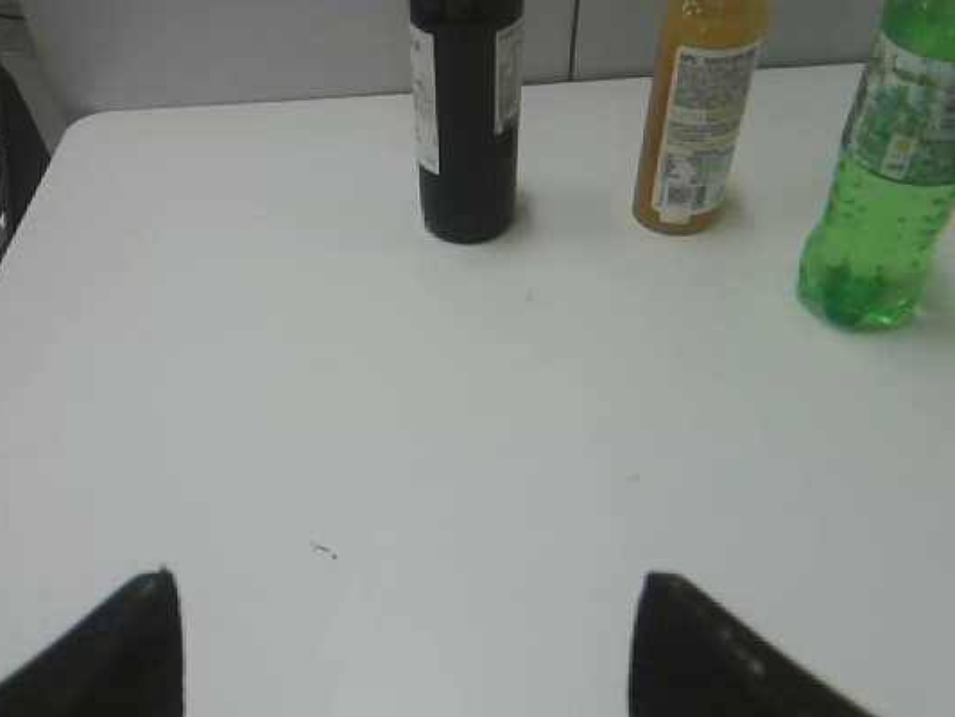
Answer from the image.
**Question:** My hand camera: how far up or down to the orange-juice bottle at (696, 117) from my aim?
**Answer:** The orange-juice bottle at (696, 117) is 5.2cm up.

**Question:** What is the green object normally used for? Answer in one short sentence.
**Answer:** It is used for holding a drink.

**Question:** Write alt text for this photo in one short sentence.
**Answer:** Three bottles stand along the far side of a white table, with dark gripper tips in the foreground.

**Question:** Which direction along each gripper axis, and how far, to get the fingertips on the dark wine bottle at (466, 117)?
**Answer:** The move is 3.8cm to the right, 5.2cm up and 39.6cm forward.

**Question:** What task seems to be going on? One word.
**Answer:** Grasping

